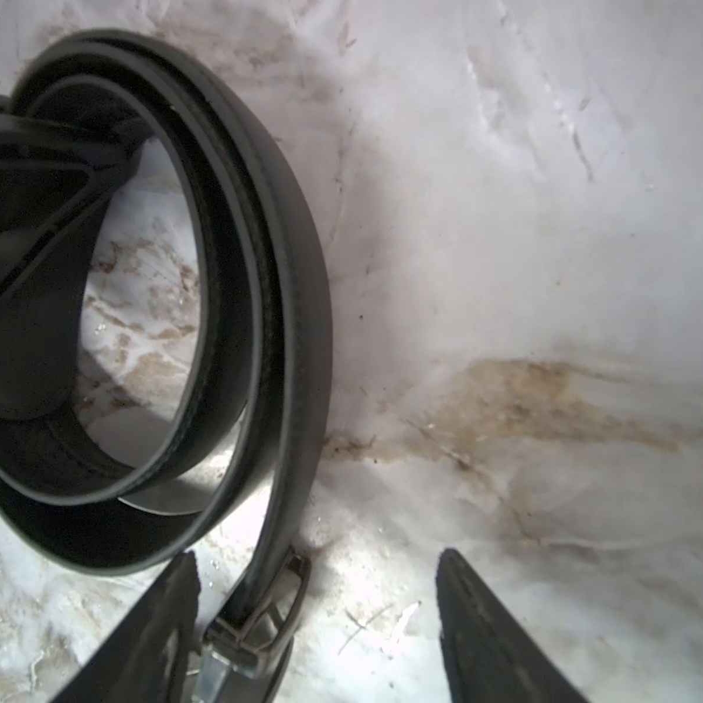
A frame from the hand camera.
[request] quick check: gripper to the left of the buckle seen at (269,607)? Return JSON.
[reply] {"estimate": false}
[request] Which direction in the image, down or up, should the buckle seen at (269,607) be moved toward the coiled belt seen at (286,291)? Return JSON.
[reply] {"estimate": "up"}
